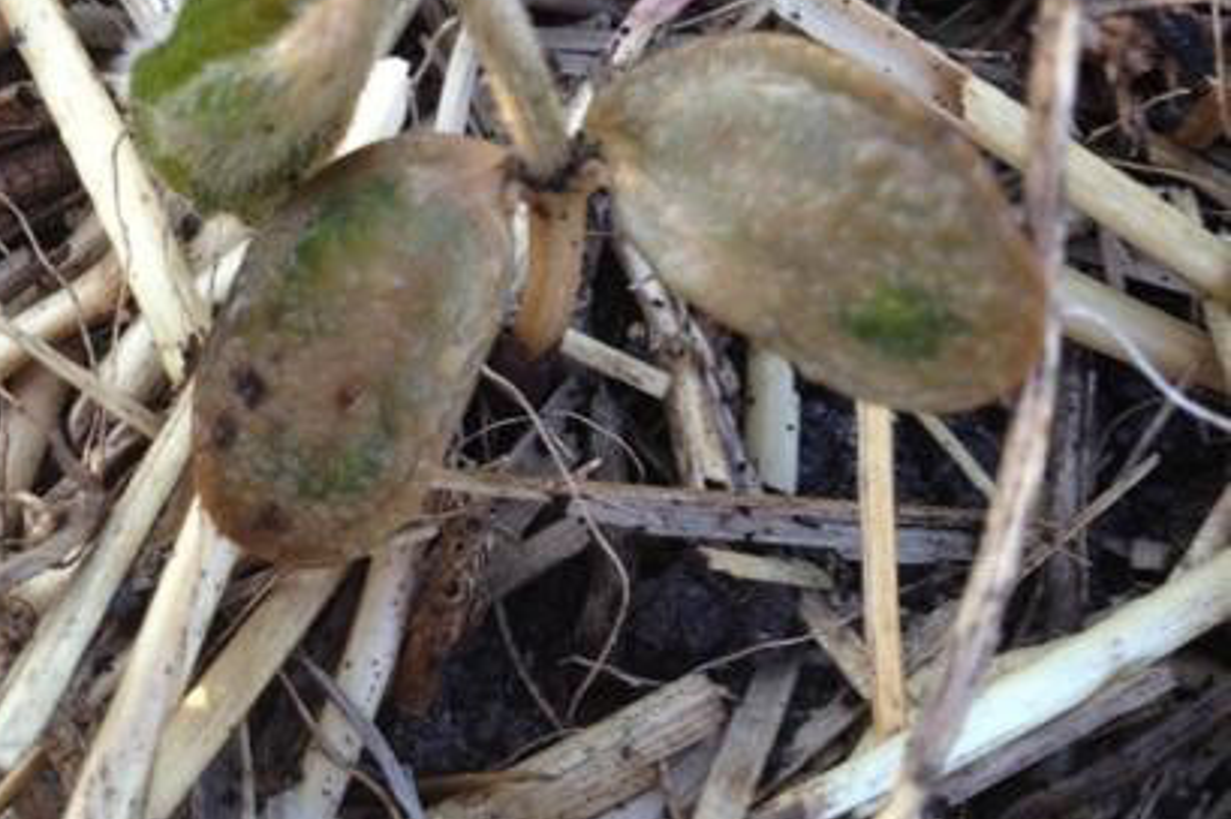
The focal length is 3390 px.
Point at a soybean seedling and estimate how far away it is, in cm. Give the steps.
Position in the image: (428, 209)
Edge pixels: (139, 118), (1024, 245)
Size in pixels = sqrt((1024 - 139)^2 + (245 - 118)^2) = 894 px
Physical size: about 3.8 cm
Depth = focal length * physical size / size in pixels = 3390 * 3.8 / 894 = 14.4 cm
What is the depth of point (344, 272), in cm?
14.3
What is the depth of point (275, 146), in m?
0.14
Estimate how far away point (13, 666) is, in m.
0.16
